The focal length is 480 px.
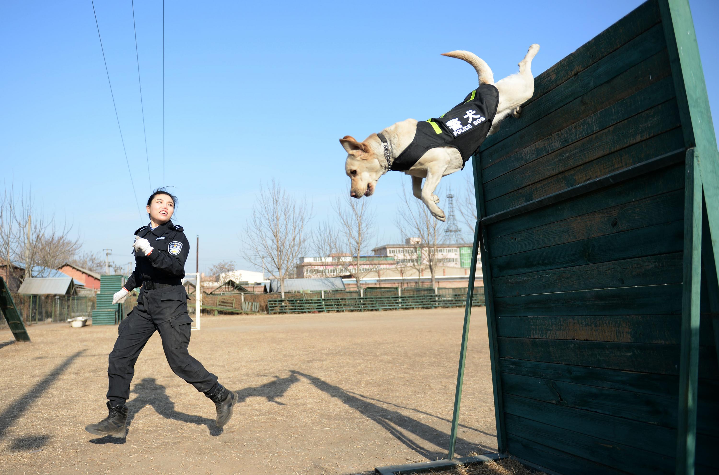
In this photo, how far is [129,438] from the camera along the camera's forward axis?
15.1ft

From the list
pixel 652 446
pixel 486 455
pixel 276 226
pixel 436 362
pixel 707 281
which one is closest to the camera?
pixel 707 281

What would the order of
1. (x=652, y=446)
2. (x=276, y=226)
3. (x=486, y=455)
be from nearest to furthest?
(x=652, y=446) < (x=486, y=455) < (x=276, y=226)

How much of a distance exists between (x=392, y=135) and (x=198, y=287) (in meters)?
18.0

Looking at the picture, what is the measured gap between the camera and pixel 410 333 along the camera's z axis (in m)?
16.0

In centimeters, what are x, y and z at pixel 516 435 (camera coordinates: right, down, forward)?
(123, 155, 378)

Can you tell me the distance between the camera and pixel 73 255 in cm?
4703

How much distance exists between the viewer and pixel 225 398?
4.50 metres

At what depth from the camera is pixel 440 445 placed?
4.34 metres

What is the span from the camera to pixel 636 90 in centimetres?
267

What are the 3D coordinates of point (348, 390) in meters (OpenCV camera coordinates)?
(-0.16, 2.20, 6.92)

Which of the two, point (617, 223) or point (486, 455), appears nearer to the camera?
point (617, 223)

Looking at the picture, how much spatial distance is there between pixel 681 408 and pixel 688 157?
3.70ft

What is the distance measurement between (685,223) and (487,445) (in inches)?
117

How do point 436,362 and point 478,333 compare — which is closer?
point 436,362

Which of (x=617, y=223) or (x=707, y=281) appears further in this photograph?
(x=617, y=223)

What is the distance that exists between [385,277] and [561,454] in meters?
59.4

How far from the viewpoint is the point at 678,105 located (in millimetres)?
2389

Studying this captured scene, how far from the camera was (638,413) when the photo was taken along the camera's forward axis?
2.69 metres

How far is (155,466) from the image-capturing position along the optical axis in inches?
150

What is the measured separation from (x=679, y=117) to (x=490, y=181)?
1756mm

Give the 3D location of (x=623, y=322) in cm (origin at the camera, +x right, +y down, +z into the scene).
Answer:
(153, 49, 279)

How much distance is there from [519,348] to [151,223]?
3412 mm
